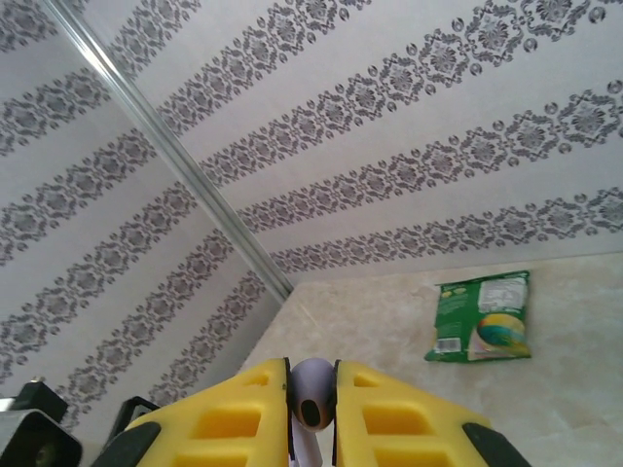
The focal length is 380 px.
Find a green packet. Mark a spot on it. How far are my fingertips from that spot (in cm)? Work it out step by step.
Where the fingertips would meet: pixel (314, 382), depth: about 9.3 cm
Green packet: pixel (481, 311), depth: about 53.2 cm
Ahead = object depth - fingertip depth = 53.2 - 9.3 = 43.9 cm
Right of the fingertips: about 23.6 cm
Down from the fingertips: about 6.8 cm
Straight-line distance = sqrt(ahead^2 + right^2 + down^2) = sqrt(43.9^2 + 23.6^2 + 6.8^2) = 50.3 cm
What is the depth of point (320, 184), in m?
0.709
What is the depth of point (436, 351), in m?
0.533
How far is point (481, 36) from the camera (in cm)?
43.5
